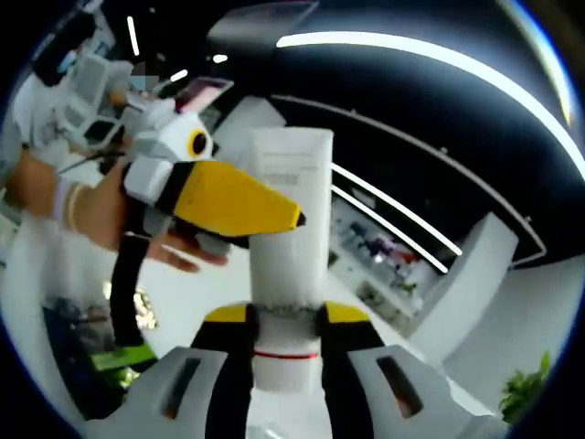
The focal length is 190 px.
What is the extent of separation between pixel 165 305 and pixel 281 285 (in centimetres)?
20.7

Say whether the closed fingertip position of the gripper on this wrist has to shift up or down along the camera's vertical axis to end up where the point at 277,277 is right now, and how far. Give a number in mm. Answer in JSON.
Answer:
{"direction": "up", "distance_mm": 25}

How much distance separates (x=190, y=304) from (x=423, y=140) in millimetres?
3050

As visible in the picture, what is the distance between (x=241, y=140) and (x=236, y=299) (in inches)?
177.77

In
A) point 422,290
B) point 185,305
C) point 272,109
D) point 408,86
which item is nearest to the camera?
point 185,305

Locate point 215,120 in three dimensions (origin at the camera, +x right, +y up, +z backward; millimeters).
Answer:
(-1948, 2578, -4330)

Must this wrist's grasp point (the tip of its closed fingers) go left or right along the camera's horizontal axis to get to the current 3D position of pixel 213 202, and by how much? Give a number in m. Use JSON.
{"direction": "left", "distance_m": 0.041}

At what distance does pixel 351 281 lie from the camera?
223.0cm

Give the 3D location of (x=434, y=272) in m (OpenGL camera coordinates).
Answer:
(3.596, -1.314, -3.739)

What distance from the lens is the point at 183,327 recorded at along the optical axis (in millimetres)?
193

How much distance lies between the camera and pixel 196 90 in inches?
25.37

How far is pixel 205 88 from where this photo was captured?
621mm

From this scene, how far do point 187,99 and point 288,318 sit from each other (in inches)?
35.21

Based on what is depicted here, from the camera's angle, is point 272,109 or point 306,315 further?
point 272,109

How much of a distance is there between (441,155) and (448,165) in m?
0.294

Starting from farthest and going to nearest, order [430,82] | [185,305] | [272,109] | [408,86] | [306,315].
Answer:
[272,109] → [408,86] → [430,82] → [185,305] → [306,315]

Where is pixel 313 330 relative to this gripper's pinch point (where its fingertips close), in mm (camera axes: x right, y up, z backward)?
(2, -7, 32)

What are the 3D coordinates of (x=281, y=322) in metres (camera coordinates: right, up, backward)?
(-0.005, -0.057, -0.097)

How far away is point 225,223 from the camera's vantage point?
72 millimetres

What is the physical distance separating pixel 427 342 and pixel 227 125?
581.5cm

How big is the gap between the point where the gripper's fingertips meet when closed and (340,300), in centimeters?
69.9

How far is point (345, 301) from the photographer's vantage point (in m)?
0.767

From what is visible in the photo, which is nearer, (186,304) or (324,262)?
(324,262)

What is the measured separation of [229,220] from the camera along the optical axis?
7.2cm

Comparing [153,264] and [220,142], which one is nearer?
[153,264]

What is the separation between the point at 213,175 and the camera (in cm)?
7.2

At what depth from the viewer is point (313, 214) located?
0.322 ft
